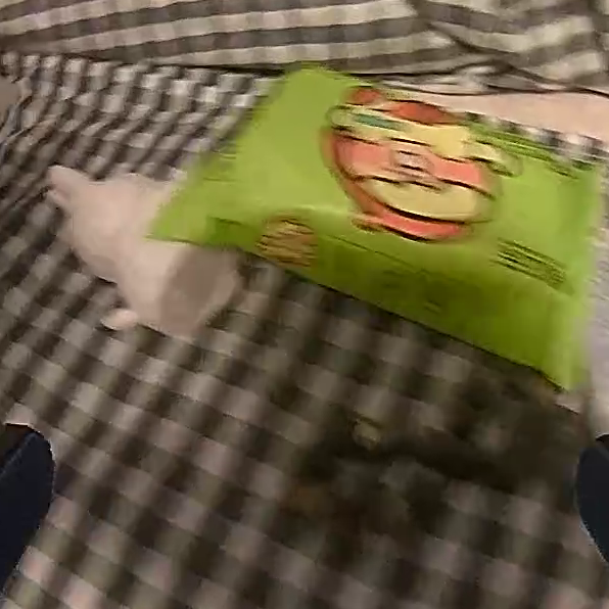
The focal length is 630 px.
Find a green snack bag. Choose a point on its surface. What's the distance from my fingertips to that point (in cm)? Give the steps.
Where the fingertips would meet: at (323, 424), depth ≈ 12.9 cm
Green snack bag: at (451, 222), depth ≈ 18.7 cm
Ahead = object depth - fingertip depth = 18.7 - 12.9 = 5.8 cm
Right of the fingertips ≈ 3.9 cm
Down from the fingertips ≈ -4.5 cm
Total distance = √(ahead² + right² + down²) = √(5.8² + 3.9² + (-4.5)²) = 8.3 cm
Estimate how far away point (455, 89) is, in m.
0.29
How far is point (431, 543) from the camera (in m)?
0.16
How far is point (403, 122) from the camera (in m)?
0.22
